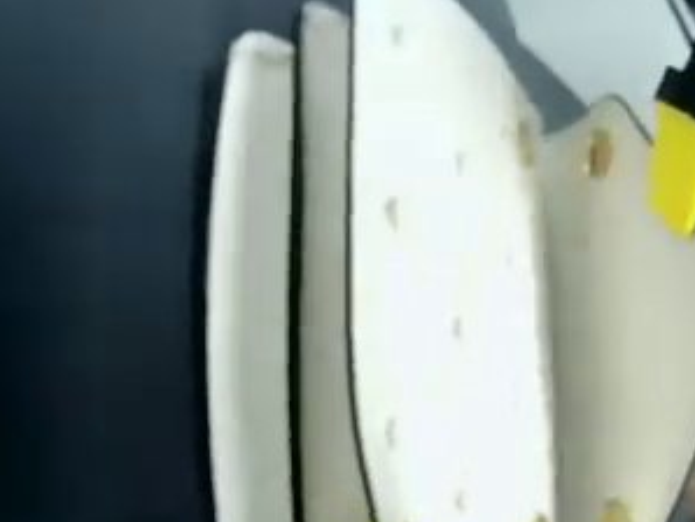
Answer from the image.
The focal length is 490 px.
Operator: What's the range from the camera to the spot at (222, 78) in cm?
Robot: 17.0 cm.
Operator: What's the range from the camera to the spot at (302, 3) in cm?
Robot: 21.3 cm.
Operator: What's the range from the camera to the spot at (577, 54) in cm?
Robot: 43.0 cm.
